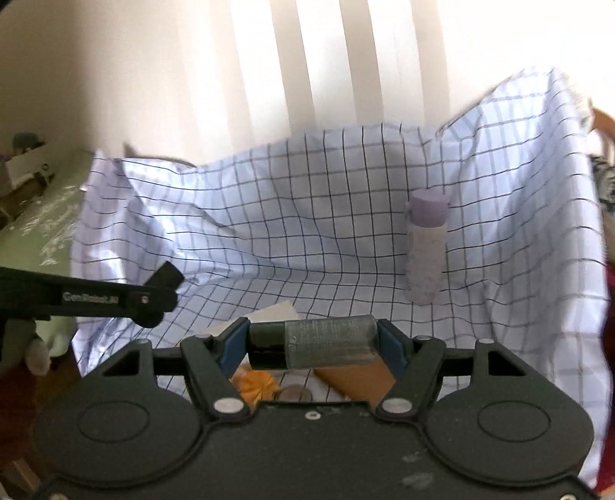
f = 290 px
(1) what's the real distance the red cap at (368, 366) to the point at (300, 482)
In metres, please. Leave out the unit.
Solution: Not found.
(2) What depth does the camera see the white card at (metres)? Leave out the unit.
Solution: 0.414
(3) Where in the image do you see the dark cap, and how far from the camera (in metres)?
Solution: (268, 345), 0.123 m
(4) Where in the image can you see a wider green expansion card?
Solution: No wider green expansion card visible.
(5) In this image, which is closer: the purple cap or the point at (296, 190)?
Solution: purple cap
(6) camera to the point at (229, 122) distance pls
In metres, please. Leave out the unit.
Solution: 0.520
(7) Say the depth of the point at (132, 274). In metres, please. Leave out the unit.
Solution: 0.479
